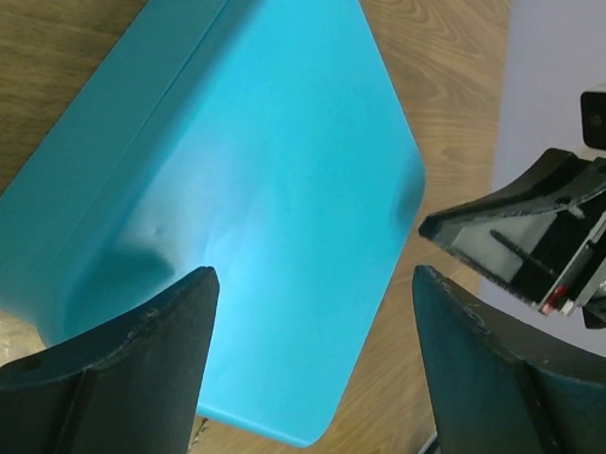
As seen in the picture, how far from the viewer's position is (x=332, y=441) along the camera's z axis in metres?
0.409

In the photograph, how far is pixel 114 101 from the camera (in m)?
0.168

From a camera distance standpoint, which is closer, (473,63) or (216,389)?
(216,389)

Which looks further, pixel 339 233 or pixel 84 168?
pixel 339 233

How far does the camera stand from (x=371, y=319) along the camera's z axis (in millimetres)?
270

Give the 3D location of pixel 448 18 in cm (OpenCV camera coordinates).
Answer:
(15.8, -22.7, 50.5)

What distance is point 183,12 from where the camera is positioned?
181 millimetres

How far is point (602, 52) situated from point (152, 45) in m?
0.761

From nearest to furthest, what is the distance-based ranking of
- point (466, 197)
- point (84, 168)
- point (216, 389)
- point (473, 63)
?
point (84, 168) < point (216, 389) < point (473, 63) < point (466, 197)

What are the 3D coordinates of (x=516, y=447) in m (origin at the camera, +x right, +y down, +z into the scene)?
(0.034, 0.035, 0.075)

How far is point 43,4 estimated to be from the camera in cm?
17.1

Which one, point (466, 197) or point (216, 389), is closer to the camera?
point (216, 389)

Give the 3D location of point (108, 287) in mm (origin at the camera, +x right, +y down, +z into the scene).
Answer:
(-55, 17, 136)

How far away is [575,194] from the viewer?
26.6cm

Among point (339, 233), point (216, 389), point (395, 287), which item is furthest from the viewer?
point (395, 287)

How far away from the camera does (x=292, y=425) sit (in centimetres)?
21.9

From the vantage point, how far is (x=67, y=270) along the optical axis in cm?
13.0

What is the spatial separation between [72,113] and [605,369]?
0.599 feet

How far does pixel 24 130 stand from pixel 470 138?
56.7 cm

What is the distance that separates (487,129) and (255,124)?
61.2cm

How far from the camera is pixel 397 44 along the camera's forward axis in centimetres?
41.1

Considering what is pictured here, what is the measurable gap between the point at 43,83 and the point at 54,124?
15 millimetres

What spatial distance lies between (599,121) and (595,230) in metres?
0.083
